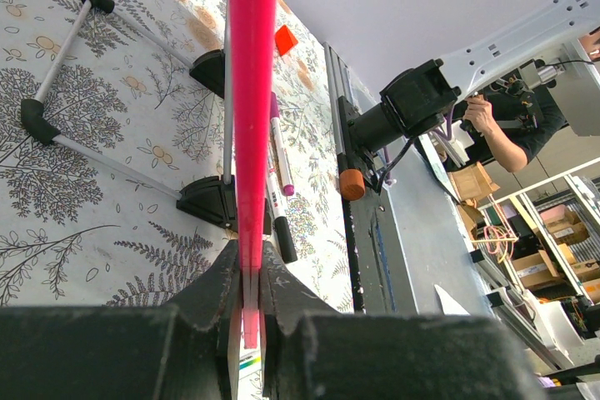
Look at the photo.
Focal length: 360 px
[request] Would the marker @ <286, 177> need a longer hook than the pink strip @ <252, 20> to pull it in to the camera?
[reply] yes
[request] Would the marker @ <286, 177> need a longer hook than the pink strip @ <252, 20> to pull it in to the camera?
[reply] yes
